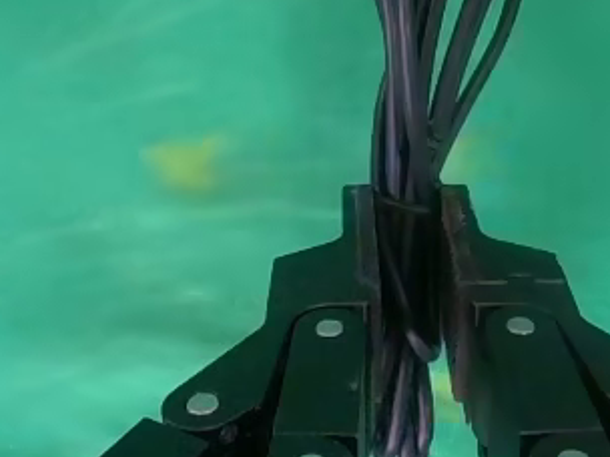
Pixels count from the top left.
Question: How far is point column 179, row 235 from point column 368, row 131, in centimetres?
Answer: roughly 5.2 centimetres

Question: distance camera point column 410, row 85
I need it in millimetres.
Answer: roughly 145 millimetres

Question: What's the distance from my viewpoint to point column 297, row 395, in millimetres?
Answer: roughly 99 millimetres

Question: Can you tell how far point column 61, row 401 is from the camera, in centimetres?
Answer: roughly 21.0 centimetres

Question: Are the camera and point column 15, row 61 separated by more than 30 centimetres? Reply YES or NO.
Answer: NO

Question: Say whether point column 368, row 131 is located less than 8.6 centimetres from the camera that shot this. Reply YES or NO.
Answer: NO

